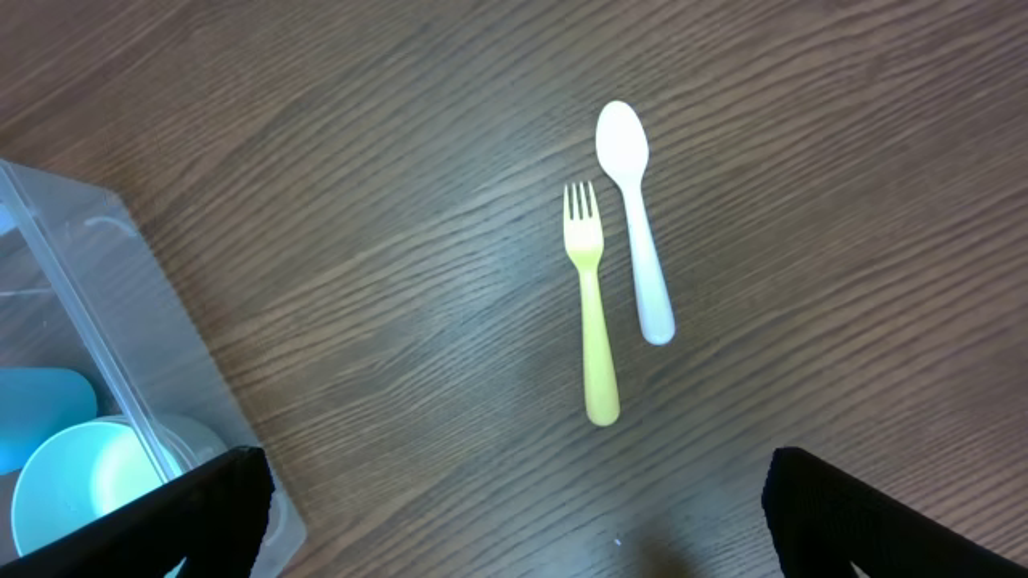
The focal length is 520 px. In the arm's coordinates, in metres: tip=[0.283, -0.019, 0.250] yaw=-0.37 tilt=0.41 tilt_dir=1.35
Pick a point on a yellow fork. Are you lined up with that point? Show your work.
Yellow fork: pixel (583, 230)
Spot straight below the gripper: (535, 330)
Gap right in the picture ≈ 0.031 m
Gap up in the picture ≈ 0.068 m
Picture right, in the arm's axes = (cos(yaw), sin(yaw)) = (cos(-0.37), sin(-0.37)) = (0.932, -0.362)
Picture up, in the arm's axes = (-sin(yaw), cos(yaw)) = (0.362, 0.932)
Move = gap right × picture right + gap up × picture up = 0.031 × (0.932, -0.362) + 0.068 × (0.362, 0.932) = (0.054, 0.052) m
New position = tip + move = (0.283, -0.019) + (0.054, 0.052) = (0.337, 0.033) m
Distance to move = √(0.054² + 0.052²) = 0.075 m
Lined up (within 0.02 m)? 0.075 ≥ 0.02, so no
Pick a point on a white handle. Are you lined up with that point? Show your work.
White handle: pixel (651, 289)
Spot straight below the gripper: (535, 330)
Gap right in the picture ≈ 0.075 m
Gap up in the picture ≈ 0.029 m
Picture right, in the arm's axes = (cos(yaw), sin(yaw)) = (cos(-0.37), sin(-0.37)) = (0.932, -0.362)
Picture up, in the arm's axes = (-sin(yaw), cos(yaw)) = (0.362, 0.932)
Move = gap right × picture right + gap up × picture up = 0.075 × (0.932, -0.362) + 0.029 × (0.362, 0.932) = (0.080, 0.000) m
New position = tip + move = (0.283, -0.019) + (0.080, 0.000) = (0.363, -0.019) m
Distance to move = √(0.080² + 0.000²) = 0.080 m
Lined up (within 0.02 m)? 0.080 ≥ 0.02, so no
